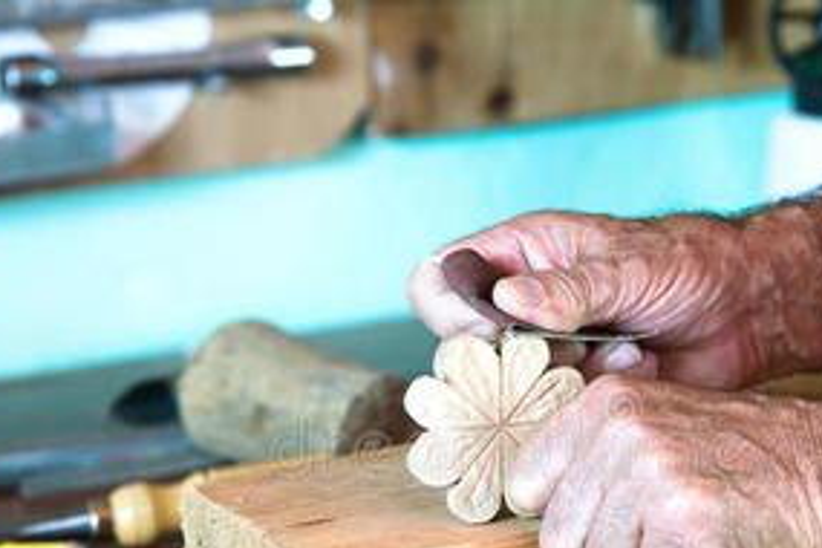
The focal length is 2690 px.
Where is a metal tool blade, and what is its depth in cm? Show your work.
Location: (480, 301)
Edge pixels: (442, 269), (647, 338)
Size in the image = sqrt((647 - 442)^2 + (338 - 269)^2) = 216 px
True size ≈ 7.5 cm
Distance = focal length * true size / size in the image = 2690 * 7.5 / 216 = 93.4 cm
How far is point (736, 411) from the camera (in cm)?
89.8
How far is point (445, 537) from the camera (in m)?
0.882
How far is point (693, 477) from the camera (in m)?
0.869
